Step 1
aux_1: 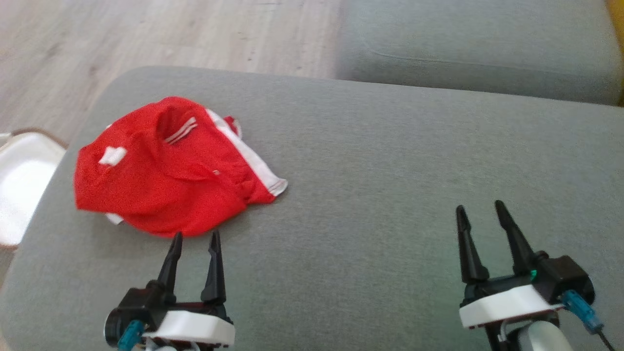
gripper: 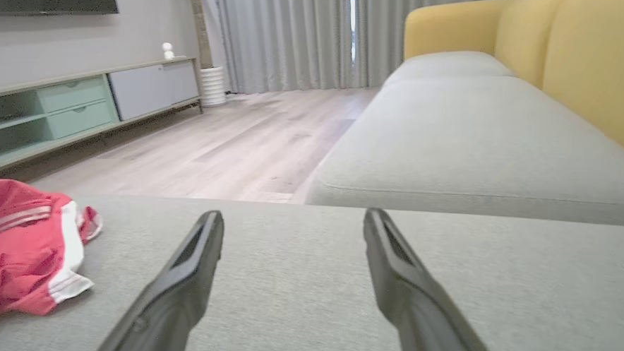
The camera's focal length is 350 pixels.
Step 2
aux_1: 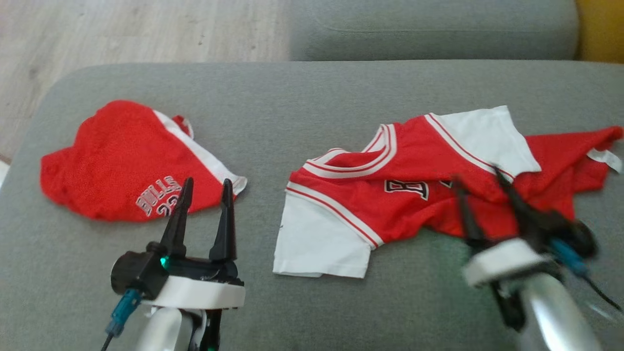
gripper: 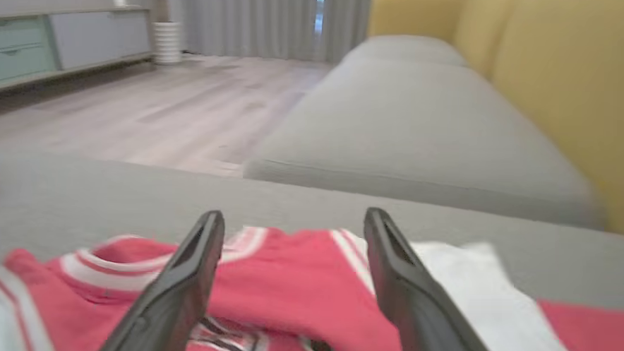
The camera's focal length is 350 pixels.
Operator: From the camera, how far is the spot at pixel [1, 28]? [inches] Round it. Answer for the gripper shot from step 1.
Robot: 73 inches
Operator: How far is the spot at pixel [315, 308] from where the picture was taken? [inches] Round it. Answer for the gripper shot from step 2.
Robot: 7 inches
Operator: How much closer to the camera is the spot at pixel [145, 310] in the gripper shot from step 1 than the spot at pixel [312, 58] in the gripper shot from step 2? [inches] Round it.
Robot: 138 inches
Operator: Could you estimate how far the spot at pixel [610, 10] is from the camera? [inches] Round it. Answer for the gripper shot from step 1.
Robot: 34 inches
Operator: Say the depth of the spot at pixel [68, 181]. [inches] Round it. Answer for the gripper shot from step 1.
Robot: 68 inches
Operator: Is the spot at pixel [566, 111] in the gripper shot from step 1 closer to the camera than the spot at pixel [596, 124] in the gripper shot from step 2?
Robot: no
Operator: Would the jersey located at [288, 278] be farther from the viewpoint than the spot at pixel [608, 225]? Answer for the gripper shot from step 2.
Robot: no
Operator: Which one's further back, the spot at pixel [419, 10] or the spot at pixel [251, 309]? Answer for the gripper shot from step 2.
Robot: the spot at pixel [419, 10]
